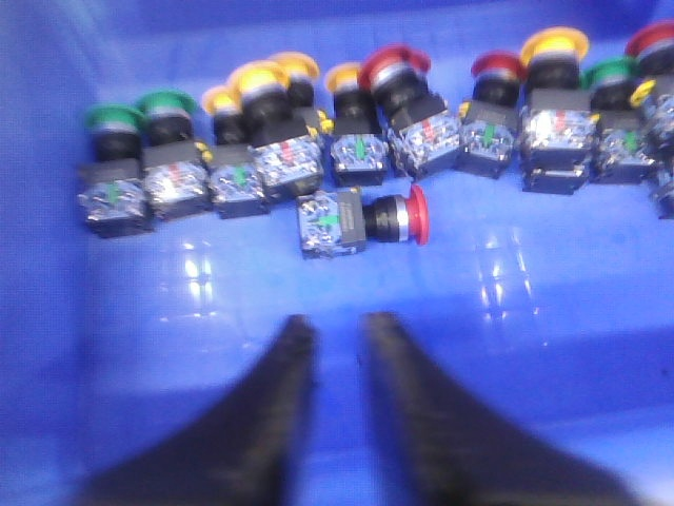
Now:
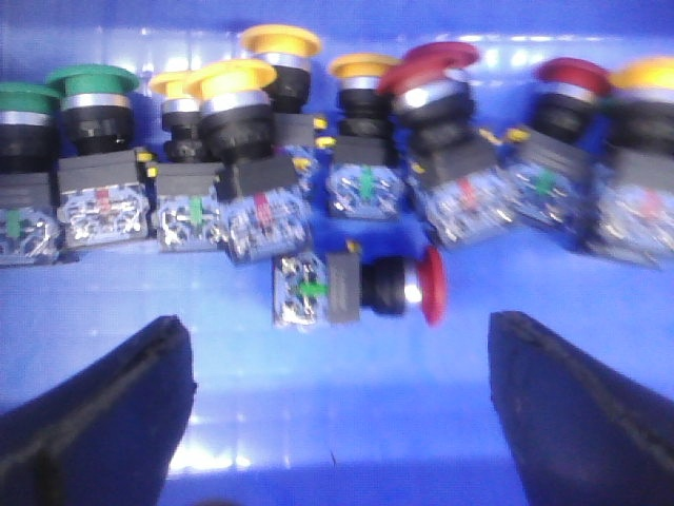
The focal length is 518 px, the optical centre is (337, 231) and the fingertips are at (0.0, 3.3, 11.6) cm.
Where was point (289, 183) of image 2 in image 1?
[303, 134]
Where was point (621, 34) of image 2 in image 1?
[531, 34]
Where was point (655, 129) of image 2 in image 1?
[556, 73]
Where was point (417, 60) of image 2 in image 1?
[382, 54]
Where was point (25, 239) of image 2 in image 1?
[119, 202]
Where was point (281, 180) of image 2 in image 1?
[298, 132]
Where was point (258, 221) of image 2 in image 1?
[284, 159]
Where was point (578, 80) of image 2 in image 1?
[501, 64]
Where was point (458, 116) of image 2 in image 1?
[415, 82]
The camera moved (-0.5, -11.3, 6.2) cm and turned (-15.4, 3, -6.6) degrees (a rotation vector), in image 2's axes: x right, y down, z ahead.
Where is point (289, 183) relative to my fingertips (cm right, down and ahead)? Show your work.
In image 1: (303, 134)
Lens distortion: small
With the camera's turn undone = (303, 134) rotated by (15.4, -3, 6.6) degrees = (292, -28)
Parallax in y = -28 - 183 = -211 px
Pixels from centre = -28 - 231 = -259 px
Depth = (focal length * move down - pixels from centre * move ahead) / parallax = (518 * (-11.3) - (-259) * 6.2) / (-211) = (-5853.4 - (-1605.8)) / (-211) = -4247.6 / (-211) = 20.1 cm
Right of the camera = (x - centre x) * depth / focal length = (289 - 337) * 20.1 / 518 = -1.9 cm
Down from the camera = (y - centre y) * depth / focal length = (183 - 231) * 20.1 / 518 = -1.9 cm
From the fingertips = (right, down, depth) - fingertips = (-1.9, -1.9, 20.1) - (0.0, 3.3, 11.6) = (-1.9, -5.2, 8.5) cm
Would the fingertips close on that exact spot? no
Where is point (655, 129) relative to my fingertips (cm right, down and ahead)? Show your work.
In image 1: (556, 73)
Lens distortion: small
With the camera's turn undone = (556, 73) rotated by (15.4, -3, 6.6) degrees = (576, -62)
Parallax in y = -62 - 129 = -191 px
Pixels from centre = -62 - 231 = -293 px
Depth = (focal length * move down - pixels from centre * move ahead) / parallax = (518 * (-11.3) - (-293) * 6.2) / (-191) = (-5853.4 - (-1816.6)) / (-191) = -4036.8 / (-191) = 21.1 cm
Right of the camera: about 12.8 cm
Down from the camera: about -4.1 cm
From the fingertips = (right, down, depth) - fingertips = (12.8, -4.1, 21.1) - (0.0, 3.3, 11.6) = (12.8, -7.4, 9.5) cm
Would the fingertips close on that exact spot? no
